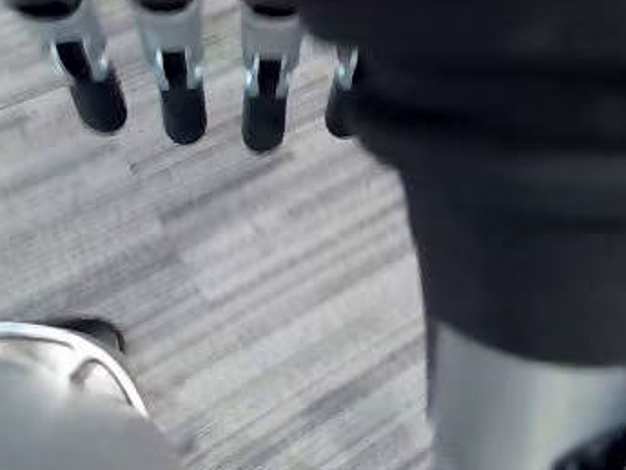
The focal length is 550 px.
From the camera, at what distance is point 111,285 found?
575 mm

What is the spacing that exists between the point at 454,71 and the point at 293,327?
54.1cm

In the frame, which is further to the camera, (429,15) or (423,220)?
(423,220)

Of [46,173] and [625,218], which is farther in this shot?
[46,173]

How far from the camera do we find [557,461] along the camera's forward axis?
0.448 feet

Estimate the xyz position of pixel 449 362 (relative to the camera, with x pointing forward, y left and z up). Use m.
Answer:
(0.133, -0.031, -0.029)

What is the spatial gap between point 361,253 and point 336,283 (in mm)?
49

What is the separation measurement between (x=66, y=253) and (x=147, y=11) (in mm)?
518

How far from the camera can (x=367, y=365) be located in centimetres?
62.2

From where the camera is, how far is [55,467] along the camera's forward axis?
17.2 centimetres

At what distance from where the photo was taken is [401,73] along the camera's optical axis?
0.302 feet

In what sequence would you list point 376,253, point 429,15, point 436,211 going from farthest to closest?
point 376,253
point 436,211
point 429,15

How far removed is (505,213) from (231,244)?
534mm

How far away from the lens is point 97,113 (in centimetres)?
17.2

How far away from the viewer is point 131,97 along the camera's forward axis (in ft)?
2.079

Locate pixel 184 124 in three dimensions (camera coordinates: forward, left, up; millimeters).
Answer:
(196, 47, 40)

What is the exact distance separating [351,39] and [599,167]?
4.4 cm

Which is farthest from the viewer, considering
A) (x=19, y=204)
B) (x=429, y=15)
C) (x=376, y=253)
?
(x=376, y=253)

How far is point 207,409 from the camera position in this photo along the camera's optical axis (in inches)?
22.38

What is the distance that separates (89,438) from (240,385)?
1.308ft

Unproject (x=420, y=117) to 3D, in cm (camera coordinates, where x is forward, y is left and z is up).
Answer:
(9.8, -1.8, 2.1)

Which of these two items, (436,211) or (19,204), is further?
(19,204)

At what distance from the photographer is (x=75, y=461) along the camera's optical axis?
180mm
